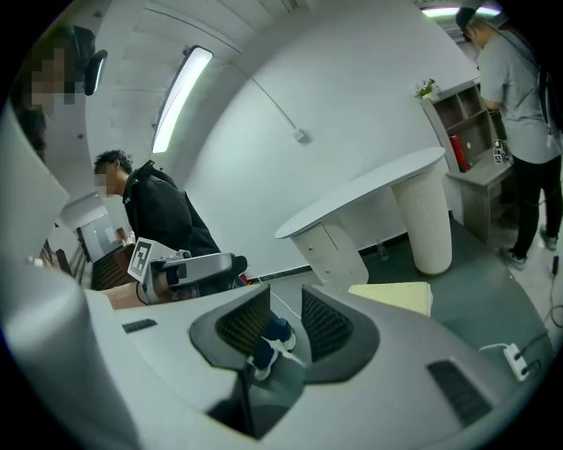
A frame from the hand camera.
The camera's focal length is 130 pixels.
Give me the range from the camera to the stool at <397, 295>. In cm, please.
35.7 cm
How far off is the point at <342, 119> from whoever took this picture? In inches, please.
32.4 in
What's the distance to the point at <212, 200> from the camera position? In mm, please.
1818 mm
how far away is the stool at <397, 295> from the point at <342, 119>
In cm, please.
116.3 cm
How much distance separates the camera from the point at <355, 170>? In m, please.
0.943 m
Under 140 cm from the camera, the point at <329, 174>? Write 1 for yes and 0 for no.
1
